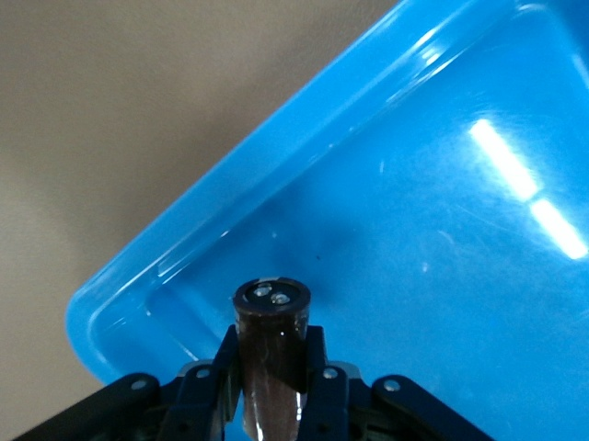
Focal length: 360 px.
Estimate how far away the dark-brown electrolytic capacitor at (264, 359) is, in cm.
12.7
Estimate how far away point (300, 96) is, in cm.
10.5
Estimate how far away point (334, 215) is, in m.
0.149
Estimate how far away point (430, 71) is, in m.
0.124
